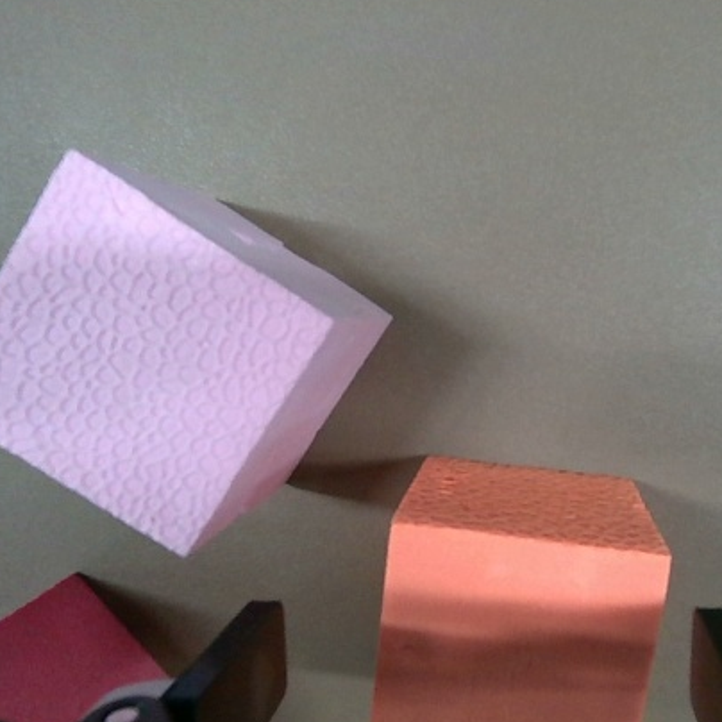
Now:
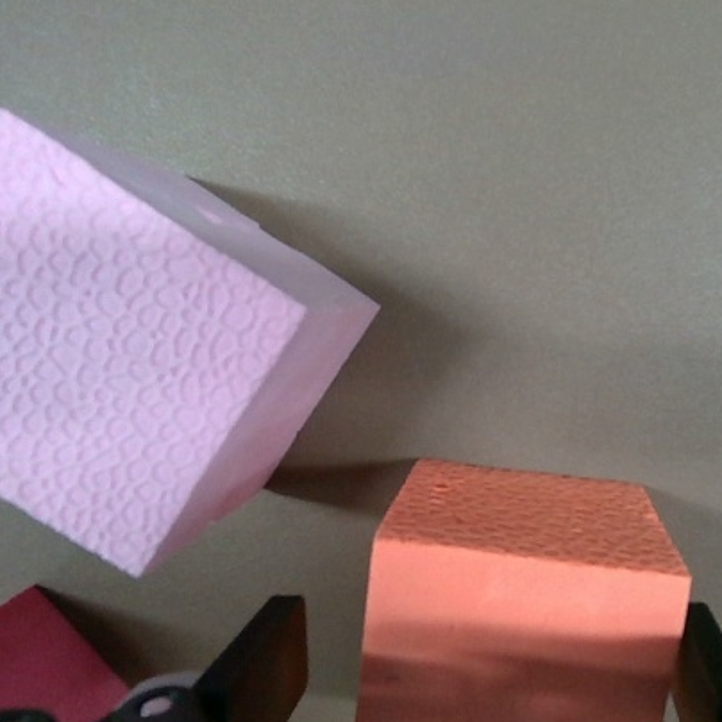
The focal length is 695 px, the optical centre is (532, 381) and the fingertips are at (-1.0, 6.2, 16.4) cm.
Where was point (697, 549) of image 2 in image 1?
[683, 537]
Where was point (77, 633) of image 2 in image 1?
[114, 617]
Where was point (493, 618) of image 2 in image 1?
[497, 592]
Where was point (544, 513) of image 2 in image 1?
[541, 503]
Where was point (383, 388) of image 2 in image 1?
[395, 392]
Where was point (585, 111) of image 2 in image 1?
[578, 139]
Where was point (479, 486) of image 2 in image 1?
[483, 480]
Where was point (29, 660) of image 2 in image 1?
[65, 644]
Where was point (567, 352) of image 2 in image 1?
[563, 358]
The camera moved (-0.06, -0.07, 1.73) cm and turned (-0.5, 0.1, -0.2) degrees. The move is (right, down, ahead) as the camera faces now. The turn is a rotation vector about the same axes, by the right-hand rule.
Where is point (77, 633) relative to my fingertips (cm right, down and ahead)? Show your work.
Match in image 1: (114, 617)
Lens distortion: small
With the camera's turn undone = (114, 617) rotated by (0.5, -0.1, 0.2) degrees = (113, 609)
Disparity in x = 113 - 77 = 36 px
Pixels from centre = 113 - 532 = -419 px
Depth = (focal length * move right - pixels from centre * move ahead) / disparity = (695 * (-0.06) - (-419) * 1.73) / 36 = (-41.7 - (-724.87)) / 36 = 683.17 / 36 = 19.0 cm
Right of the camera: about -12.6 cm
Down from the camera: about 7.0 cm
From the fingertips = (right, down, depth) - fingertips = (-12.6, 7.0, 19.0) - (-1.0, 6.2, 16.4) = (-11.6, 0.8, 2.6) cm
Between the fingers? no
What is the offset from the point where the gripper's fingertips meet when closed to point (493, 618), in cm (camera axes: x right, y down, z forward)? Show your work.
Match in image 1: (497, 592)
Lens distortion: small
With the camera's turn undone = (497, 592) rotated by (0.5, -0.1, 0.2) degrees = (495, 585)
Disparity in y = 585 - 618 = -33 px
Pixels from centre = 585 - 381 = 204 px
Depth = (focal length * move down - pixels from centre * move ahead) / disparity = (695 * (-0.07) - 204 * 1.73) / (-33) = (-48.65 - 352.92) / (-33) = -401.57 / (-33) = 12.2 cm
Right of the camera = (x - centre x) * depth / focal length = (493 - 532) * 12.2 / 695 = -0.7 cm
Down from the camera = (y - centre y) * depth / focal length = (618 - 381) * 12.2 / 695 = 4.2 cm
From the fingertips = (right, down, depth) - fingertips = (-0.7, 4.2, 12.2) - (-1.0, 6.2, 16.4) = (0.3, -2.0, -4.2) cm
Between the fingers? no
